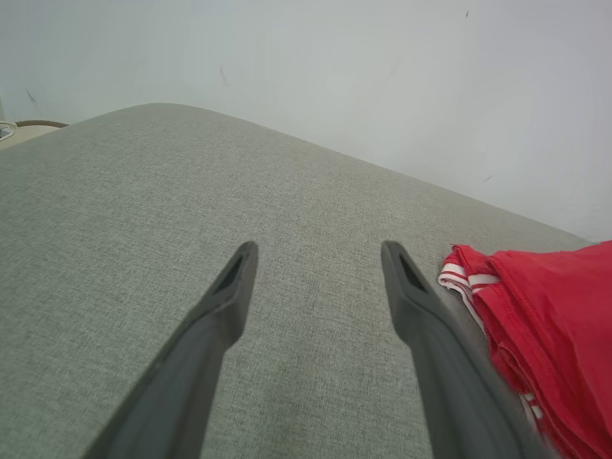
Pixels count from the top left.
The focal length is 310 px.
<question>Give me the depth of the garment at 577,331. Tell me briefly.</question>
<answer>Around 7.4 in.</answer>
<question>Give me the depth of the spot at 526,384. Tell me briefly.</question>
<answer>Around 6.9 in.</answer>
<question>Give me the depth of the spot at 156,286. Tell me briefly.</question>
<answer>Around 7.4 in.</answer>
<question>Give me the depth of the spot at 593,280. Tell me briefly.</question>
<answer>Around 9.2 in.</answer>
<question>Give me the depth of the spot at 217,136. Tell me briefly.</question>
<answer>Around 14.8 in.</answer>
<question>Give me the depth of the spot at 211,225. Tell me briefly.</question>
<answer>Around 9.4 in.</answer>
